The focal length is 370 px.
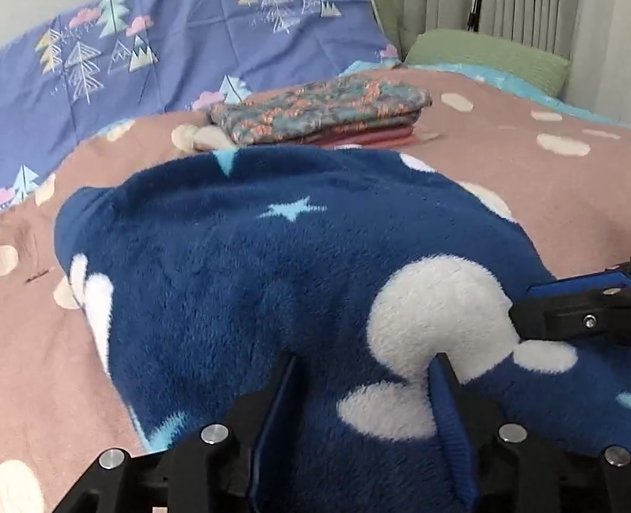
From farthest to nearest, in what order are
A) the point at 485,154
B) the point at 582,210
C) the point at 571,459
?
the point at 485,154
the point at 582,210
the point at 571,459

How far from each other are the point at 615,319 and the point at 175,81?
101.5 centimetres

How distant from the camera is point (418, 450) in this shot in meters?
0.084

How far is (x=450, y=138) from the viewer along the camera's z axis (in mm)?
392

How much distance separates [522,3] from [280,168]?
1.221 metres

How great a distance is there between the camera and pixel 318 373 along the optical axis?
10.9 cm

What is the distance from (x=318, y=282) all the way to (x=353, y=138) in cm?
27.5

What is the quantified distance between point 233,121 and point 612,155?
444mm

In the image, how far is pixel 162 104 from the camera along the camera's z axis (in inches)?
32.84

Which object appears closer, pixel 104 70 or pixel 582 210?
pixel 582 210

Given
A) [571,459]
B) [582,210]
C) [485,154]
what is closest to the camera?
[571,459]

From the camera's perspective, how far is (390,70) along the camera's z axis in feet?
2.581

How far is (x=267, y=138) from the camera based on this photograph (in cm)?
32.3

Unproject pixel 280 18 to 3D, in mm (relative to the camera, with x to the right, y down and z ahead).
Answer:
(-130, -721, 945)

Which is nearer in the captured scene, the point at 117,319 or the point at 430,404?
the point at 430,404

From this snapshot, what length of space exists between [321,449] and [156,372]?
0.195 feet

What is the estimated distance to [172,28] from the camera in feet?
2.680

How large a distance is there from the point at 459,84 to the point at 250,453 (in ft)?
2.835

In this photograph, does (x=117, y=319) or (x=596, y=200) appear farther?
(x=596, y=200)

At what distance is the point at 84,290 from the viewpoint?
0.153 metres

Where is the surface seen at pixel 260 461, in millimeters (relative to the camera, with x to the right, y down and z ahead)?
(-13, 44, 70)

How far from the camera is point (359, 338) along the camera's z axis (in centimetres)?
11.6

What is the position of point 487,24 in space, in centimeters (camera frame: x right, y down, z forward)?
(56.8, -83.5, 99.4)
